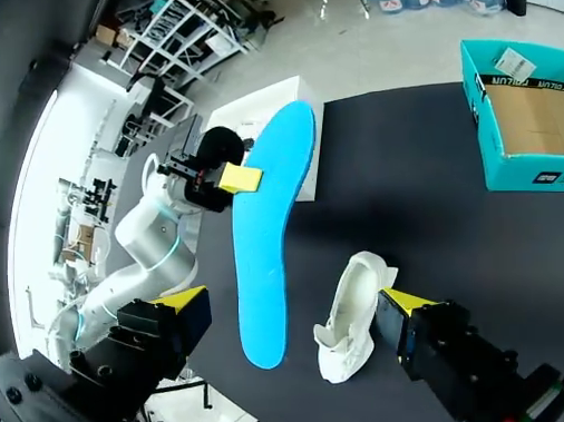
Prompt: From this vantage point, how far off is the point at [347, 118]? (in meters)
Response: 0.583 meters

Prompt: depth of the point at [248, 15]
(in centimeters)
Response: 251.4 centimeters

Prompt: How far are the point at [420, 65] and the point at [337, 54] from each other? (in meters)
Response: 0.807 meters

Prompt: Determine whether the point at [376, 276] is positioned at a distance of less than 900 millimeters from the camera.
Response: Yes

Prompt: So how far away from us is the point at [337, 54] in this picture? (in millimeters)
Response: 1740 millimeters

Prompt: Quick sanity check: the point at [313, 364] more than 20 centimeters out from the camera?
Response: Yes

